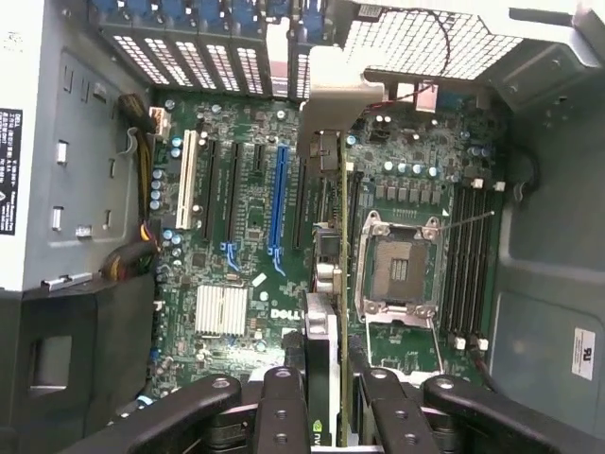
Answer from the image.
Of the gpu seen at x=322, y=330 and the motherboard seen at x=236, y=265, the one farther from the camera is the motherboard.
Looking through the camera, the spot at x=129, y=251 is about 0.271 meters away.
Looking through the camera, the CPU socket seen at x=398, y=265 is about 0.340 meters away.
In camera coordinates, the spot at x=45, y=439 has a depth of 0.203 meters.
